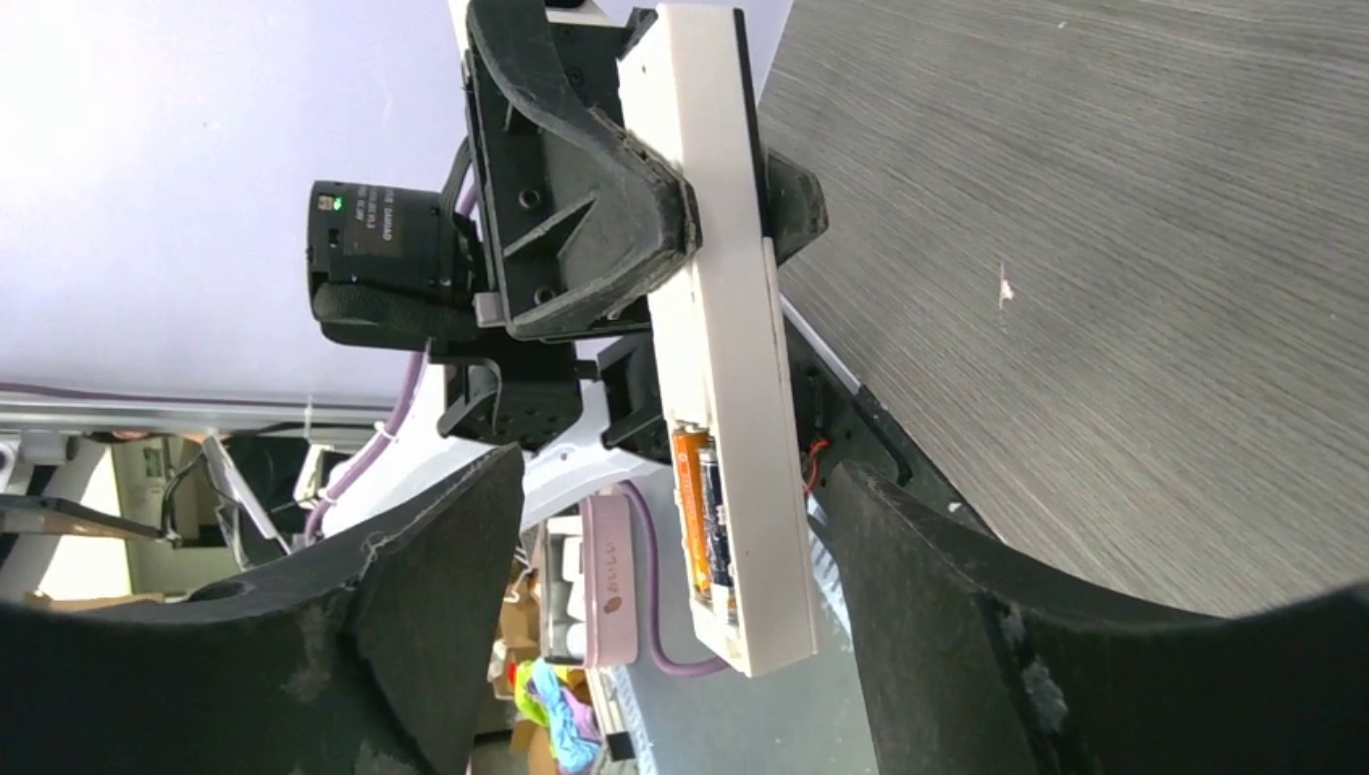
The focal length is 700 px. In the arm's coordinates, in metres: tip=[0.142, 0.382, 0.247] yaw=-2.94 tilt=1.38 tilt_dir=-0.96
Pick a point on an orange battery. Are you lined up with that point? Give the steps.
Orange battery: pixel (686, 439)
Where the gripper would land if it went straight down: (736, 472)
Error right in the picture: about -0.011 m
Error up in the picture: about 0.008 m
Picture right, in the arm's axes = (cos(yaw), sin(yaw)) = (cos(-2.94), sin(-2.94)) = (-0.980, -0.200)
Picture up, in the arm's axes = (-sin(yaw), cos(yaw)) = (0.200, -0.980)
Move = error right * picture right + error up * picture up = -0.011 * (-0.980, -0.200) + 0.008 * (0.200, -0.980) = (0.012, -0.006) m
Target = tip + move = (0.142, 0.382) + (0.012, -0.006) = (0.154, 0.376) m
Length of the move = sqrt(0.012^2 + (-0.006)^2) = 0.013 m
Lined up (within 0.02 m)? 0.013 < 0.02, so yes
